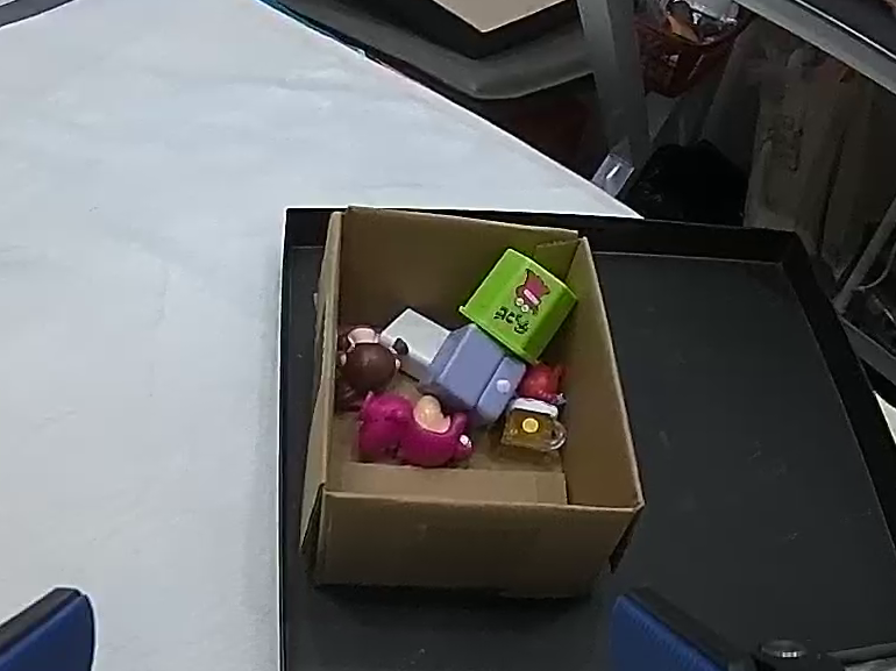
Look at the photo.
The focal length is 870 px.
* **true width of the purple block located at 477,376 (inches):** 2
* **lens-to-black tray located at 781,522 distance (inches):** 19
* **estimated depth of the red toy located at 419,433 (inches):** 18
